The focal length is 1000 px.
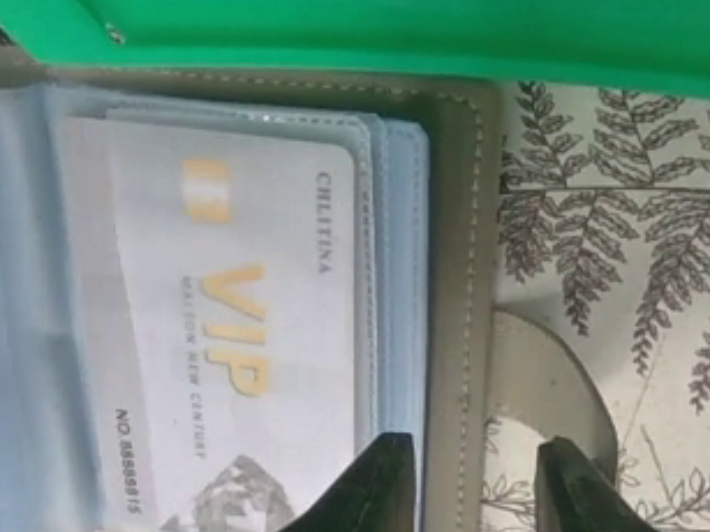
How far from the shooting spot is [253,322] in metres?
0.184

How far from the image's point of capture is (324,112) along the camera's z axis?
6.48 inches

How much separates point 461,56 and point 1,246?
10.0 centimetres

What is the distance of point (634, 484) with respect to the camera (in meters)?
0.186

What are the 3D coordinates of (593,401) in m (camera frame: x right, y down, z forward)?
(0.045, 0.025, 0.182)

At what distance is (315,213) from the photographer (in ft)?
0.565

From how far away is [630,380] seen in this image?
7.03 inches

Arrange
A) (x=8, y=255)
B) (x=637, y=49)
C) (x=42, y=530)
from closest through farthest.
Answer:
(x=637, y=49) → (x=8, y=255) → (x=42, y=530)

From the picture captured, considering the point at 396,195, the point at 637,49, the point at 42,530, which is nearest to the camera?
the point at 637,49

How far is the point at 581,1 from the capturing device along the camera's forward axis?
0.403 ft

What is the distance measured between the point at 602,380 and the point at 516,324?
0.019m

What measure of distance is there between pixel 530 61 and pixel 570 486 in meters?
0.056

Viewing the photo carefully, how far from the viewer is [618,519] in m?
0.105

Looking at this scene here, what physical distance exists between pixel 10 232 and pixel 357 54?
0.278 feet

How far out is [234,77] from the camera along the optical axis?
0.589 feet

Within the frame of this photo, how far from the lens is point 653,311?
0.173 meters

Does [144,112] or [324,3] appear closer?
[324,3]

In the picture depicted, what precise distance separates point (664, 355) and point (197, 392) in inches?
3.45

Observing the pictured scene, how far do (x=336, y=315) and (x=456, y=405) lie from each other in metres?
0.031

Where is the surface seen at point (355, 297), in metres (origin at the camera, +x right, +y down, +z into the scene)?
(0.001, 0.006, 0.175)

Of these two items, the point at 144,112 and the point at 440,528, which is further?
the point at 440,528

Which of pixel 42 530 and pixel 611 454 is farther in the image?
pixel 42 530

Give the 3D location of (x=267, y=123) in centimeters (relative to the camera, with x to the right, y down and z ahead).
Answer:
(-1.4, -2.3, 16.7)
